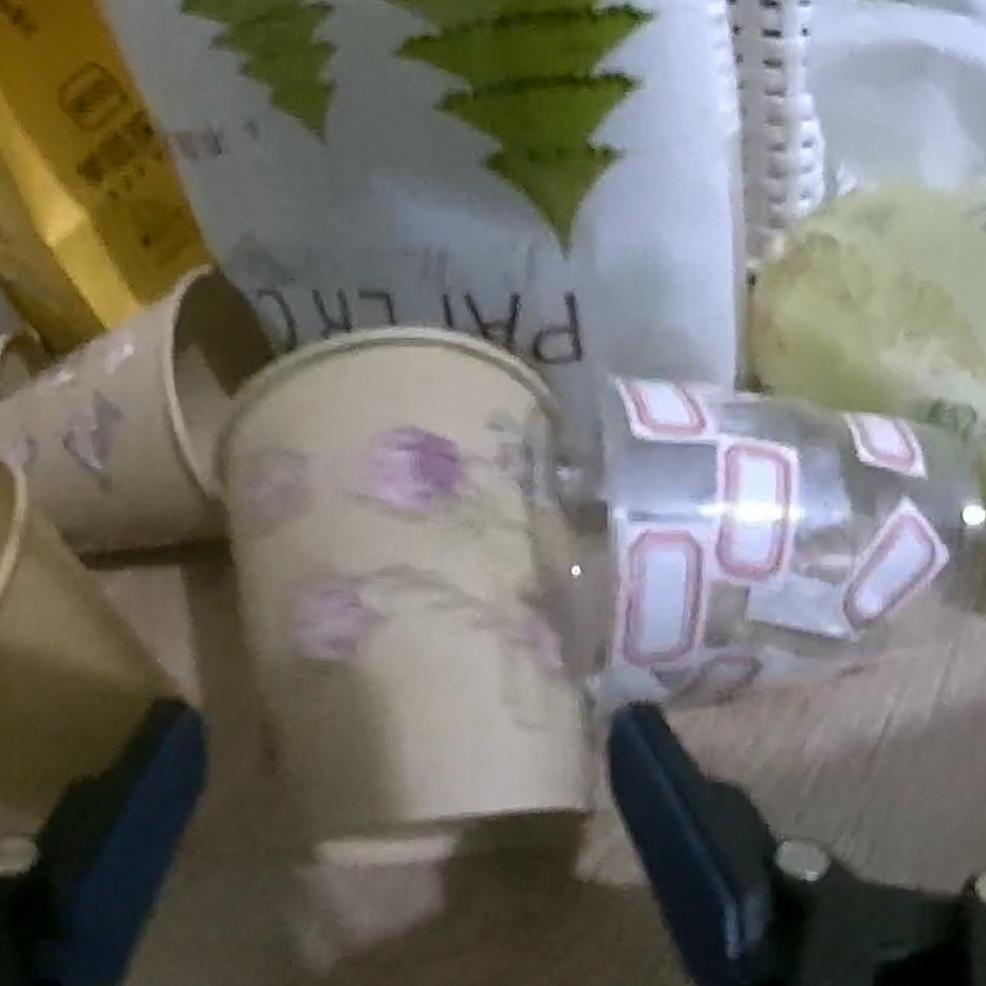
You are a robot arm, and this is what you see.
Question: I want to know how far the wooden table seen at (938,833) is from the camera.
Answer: about 10.7 cm

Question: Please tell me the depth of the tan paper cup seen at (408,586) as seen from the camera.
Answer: about 10.9 cm

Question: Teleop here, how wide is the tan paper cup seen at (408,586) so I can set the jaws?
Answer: about 5.8 cm

